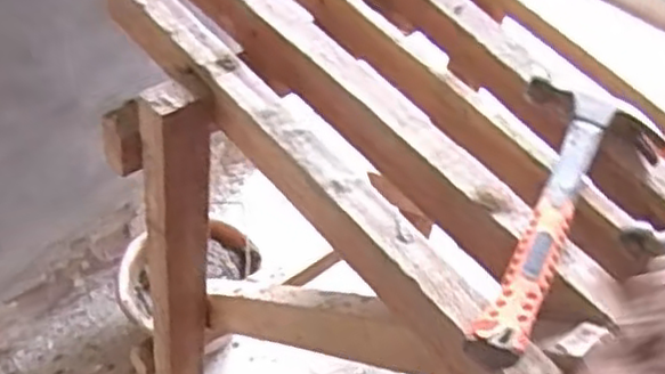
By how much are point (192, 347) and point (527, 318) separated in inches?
22.57

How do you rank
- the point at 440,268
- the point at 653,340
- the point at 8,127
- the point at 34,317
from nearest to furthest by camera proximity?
the point at 653,340
the point at 440,268
the point at 8,127
the point at 34,317

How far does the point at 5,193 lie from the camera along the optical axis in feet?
3.78

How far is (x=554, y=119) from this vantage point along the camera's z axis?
0.73m

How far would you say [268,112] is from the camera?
70.4 cm

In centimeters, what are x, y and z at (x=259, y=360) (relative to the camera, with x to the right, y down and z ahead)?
(-13.1, 31.3, 144.4)

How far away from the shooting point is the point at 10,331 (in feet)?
4.44

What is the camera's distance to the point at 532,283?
57.2 cm

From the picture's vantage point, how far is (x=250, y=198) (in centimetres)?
170.8

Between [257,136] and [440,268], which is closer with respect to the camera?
[440,268]

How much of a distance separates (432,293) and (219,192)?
1.11 m

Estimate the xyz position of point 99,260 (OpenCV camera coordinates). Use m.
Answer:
(-0.425, 0.134, 1.465)

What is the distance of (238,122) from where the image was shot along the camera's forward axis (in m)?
0.72

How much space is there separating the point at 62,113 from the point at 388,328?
0.64 m

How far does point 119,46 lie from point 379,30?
497 mm

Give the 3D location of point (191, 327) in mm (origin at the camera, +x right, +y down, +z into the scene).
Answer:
(-172, 171, 977)

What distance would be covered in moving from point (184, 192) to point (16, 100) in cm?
40.5

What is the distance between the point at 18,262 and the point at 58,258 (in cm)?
8.7

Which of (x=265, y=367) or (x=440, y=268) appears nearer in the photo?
(x=440, y=268)

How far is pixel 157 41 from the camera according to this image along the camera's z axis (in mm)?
764

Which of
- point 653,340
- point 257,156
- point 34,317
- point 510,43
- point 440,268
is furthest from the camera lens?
point 34,317

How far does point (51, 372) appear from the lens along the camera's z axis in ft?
4.55

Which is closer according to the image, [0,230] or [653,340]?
[653,340]
